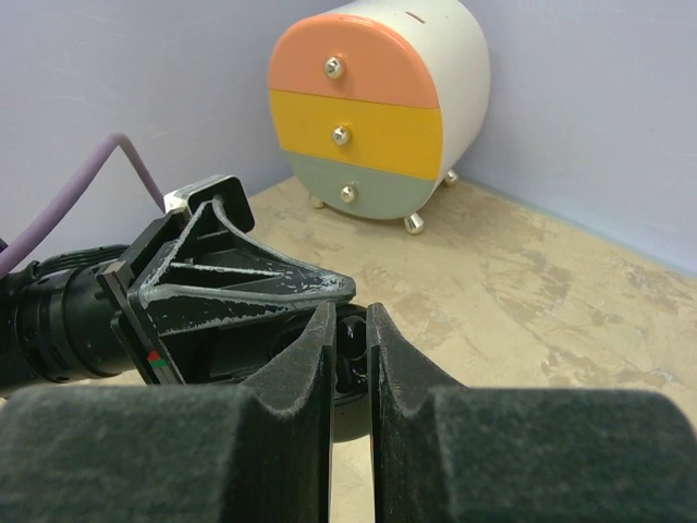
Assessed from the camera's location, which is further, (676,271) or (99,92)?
(99,92)

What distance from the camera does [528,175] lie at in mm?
585

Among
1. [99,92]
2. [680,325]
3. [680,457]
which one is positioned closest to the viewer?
[680,457]

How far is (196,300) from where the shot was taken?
162 mm

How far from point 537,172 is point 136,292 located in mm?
545

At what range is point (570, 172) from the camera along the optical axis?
1.763 feet

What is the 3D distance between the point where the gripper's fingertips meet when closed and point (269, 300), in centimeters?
3.6

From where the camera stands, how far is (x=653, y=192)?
47.0cm

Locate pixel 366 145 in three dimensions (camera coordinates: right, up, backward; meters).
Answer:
(0.012, 0.138, -0.485)

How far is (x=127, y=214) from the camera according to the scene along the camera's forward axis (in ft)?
1.95

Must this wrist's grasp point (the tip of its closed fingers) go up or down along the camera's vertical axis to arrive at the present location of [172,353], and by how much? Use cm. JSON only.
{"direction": "down", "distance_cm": 1.9}

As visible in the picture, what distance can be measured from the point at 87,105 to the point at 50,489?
23.57 inches

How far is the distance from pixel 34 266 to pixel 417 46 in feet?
1.19

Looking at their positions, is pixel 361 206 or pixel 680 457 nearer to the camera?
pixel 680 457

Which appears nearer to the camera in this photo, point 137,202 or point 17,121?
point 17,121

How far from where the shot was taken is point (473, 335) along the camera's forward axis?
42.9 centimetres

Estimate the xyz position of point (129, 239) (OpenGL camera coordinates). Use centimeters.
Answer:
(-32.7, 4.0, -61.2)

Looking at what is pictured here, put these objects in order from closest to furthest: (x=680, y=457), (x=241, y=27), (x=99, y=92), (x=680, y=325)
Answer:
(x=680, y=457) < (x=680, y=325) < (x=99, y=92) < (x=241, y=27)

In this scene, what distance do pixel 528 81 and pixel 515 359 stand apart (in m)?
0.34

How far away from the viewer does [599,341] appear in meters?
0.41

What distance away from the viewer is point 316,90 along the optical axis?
476 millimetres

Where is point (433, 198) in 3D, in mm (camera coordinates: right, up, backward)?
(112, 98, -613)

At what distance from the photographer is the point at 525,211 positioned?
0.57 m

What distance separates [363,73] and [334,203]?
0.606ft

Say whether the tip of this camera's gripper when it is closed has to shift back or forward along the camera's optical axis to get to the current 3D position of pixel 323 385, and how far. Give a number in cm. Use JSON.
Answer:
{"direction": "back", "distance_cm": 5.9}

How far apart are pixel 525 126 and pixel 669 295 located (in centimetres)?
26.3

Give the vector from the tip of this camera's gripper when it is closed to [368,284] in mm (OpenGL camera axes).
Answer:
(16, -5, -348)
